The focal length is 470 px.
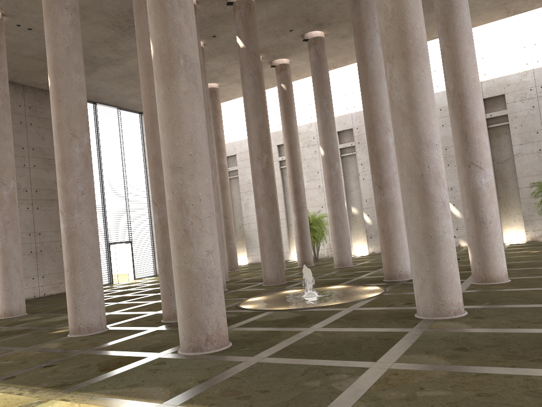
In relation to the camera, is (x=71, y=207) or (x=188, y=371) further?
(x=71, y=207)

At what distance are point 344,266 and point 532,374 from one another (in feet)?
50.9

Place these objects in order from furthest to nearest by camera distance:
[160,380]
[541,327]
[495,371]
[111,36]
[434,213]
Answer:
[111,36] > [434,213] > [541,327] > [160,380] > [495,371]

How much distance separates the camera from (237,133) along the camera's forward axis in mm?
31418

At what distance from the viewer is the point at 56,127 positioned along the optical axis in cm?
1067

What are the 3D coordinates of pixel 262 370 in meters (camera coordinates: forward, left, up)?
(6.08, 0.11, -2.16)

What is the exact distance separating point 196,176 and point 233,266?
18.5 m

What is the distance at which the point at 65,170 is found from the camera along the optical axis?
10544 millimetres

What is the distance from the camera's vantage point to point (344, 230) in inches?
805

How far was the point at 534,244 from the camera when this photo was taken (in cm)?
2120

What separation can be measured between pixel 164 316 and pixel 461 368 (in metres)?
7.31

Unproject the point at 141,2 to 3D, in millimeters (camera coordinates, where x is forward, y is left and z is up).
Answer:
(11300, 3116, 4836)

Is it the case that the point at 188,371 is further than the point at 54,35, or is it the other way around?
the point at 54,35

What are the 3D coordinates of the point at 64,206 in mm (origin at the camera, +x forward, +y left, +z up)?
(10525, 4634, -65)

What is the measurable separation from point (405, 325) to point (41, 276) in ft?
66.3

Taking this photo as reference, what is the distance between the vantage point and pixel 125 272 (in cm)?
3692

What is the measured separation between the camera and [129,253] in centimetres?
2779

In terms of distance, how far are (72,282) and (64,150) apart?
9.70ft

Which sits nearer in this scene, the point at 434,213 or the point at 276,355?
the point at 276,355

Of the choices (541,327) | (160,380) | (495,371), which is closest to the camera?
(495,371)

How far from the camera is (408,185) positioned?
8.26 m

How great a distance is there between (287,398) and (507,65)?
2330cm

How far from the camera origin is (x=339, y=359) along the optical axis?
6.22 meters
